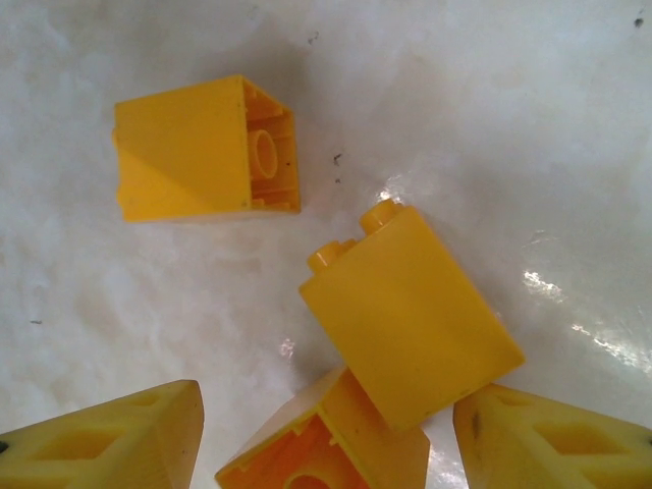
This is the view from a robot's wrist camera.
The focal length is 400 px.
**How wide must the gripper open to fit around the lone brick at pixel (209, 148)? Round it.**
To grasp the lone brick at pixel (209, 148), the gripper must open about 3 centimeters.

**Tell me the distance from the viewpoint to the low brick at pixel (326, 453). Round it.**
Seen from the camera, the low brick at pixel (326, 453) lies at a depth of 9 centimeters.

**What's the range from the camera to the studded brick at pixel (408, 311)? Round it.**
The studded brick at pixel (408, 311) lies at roughly 8 centimeters from the camera.

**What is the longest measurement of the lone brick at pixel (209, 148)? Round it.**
Taking its longest dimension, the lone brick at pixel (209, 148) measures about 5 centimeters.

